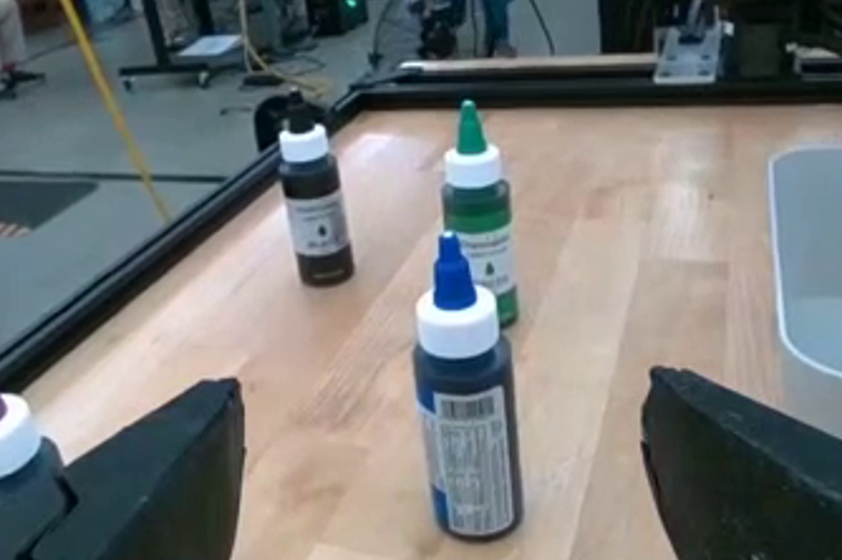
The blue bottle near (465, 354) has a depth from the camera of 27.3 cm.
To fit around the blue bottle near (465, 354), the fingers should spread 3.3 cm.
